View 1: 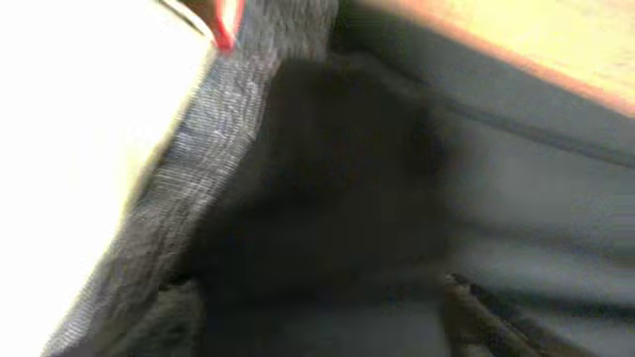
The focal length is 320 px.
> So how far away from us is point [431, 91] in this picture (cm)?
15.7 centimetres
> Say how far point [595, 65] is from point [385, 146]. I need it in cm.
12.1 centimetres
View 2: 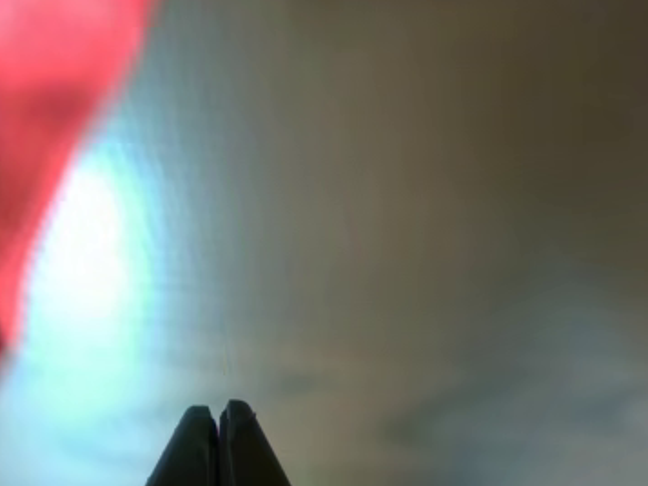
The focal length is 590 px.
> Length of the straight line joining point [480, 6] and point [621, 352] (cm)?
17.5 centimetres
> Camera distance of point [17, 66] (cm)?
12.9 centimetres
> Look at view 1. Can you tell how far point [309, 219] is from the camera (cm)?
13.5 centimetres
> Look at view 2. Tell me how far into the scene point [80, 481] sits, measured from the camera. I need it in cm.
23.8 centimetres
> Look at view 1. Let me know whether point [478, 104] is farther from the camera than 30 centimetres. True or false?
False
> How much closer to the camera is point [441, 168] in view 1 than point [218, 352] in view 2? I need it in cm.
6.1 centimetres
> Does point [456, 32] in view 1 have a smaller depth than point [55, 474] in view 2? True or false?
True
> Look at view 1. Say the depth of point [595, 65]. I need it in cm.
16.4 centimetres
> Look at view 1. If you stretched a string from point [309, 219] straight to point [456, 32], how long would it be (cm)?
11.6 centimetres
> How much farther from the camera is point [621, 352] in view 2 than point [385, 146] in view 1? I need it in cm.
12.4 centimetres
